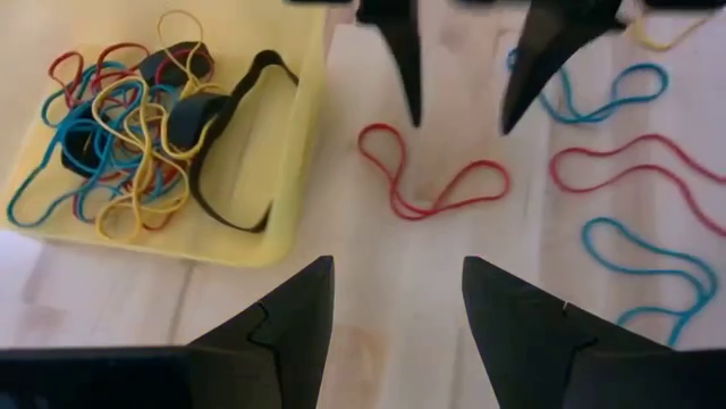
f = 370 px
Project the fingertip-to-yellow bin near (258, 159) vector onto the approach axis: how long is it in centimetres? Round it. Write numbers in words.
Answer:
Eighteen centimetres.
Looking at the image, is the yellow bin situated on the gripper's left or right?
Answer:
Left.
